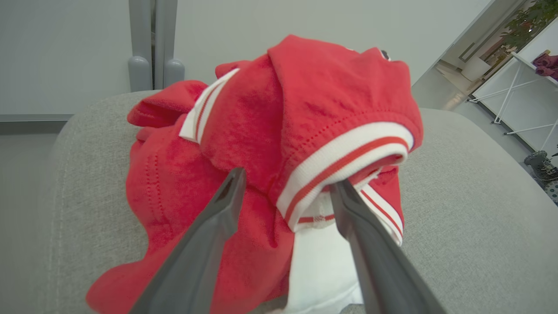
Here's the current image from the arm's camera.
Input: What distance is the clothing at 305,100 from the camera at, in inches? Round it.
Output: 4 in
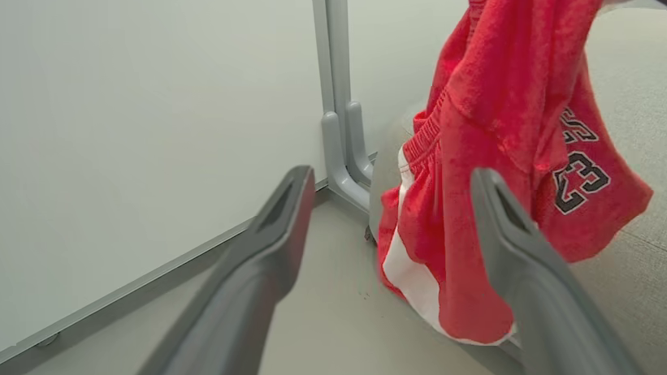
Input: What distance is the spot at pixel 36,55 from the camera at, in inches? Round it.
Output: 19 in
